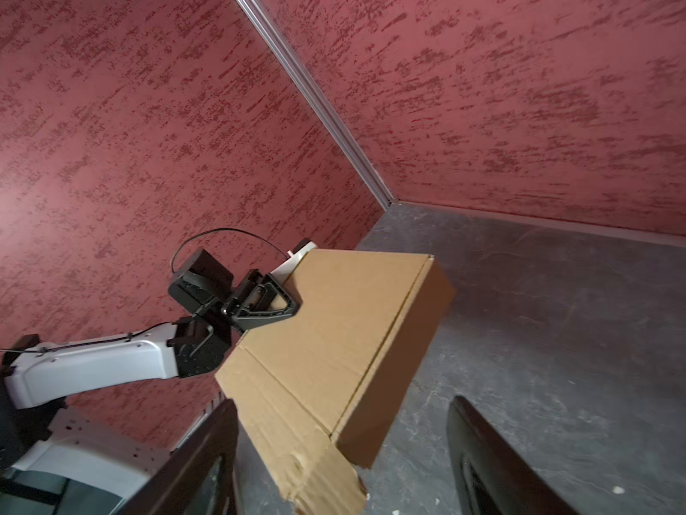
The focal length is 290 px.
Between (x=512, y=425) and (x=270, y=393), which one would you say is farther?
(x=512, y=425)

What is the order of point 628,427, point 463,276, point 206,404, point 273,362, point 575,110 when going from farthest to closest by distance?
point 206,404 > point 463,276 > point 575,110 > point 628,427 > point 273,362

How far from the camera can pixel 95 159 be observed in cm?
60.3

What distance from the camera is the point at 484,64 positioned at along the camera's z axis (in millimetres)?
393

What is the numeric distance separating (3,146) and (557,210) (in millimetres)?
1033

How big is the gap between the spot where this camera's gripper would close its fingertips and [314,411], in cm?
11.7

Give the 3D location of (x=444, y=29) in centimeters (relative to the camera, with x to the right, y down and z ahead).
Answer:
(14.0, -29.6, 39.4)

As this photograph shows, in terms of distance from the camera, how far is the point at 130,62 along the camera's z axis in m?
0.59

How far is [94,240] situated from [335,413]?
71.7 cm

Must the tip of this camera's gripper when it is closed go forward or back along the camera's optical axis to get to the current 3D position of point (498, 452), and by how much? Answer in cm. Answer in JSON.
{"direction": "back", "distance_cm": 2.4}

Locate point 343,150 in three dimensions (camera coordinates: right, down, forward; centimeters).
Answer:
(0.1, -29.5, 84.2)

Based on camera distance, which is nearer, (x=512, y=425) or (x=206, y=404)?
(x=512, y=425)

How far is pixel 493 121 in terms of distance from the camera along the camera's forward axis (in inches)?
17.83

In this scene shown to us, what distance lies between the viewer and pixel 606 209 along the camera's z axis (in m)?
0.44

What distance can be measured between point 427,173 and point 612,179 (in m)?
0.36

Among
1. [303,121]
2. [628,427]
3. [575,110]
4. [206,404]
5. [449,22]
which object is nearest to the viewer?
[628,427]

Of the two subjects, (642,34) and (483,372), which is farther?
(483,372)

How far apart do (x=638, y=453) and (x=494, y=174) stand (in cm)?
40.9

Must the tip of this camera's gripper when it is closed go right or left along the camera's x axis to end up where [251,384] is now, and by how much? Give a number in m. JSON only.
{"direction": "left", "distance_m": 0.082}

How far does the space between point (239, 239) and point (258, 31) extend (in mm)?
481

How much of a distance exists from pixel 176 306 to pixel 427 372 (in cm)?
62.5

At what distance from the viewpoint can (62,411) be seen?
1.404ft

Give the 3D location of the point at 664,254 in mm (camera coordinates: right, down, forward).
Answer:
(409, -4, 373)

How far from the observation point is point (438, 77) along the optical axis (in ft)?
1.51

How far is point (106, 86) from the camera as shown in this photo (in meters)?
0.58

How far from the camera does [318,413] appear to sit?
19.7 cm

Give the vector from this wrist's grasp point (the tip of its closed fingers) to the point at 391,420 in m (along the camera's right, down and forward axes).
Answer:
(0.035, 0.056, 0.105)
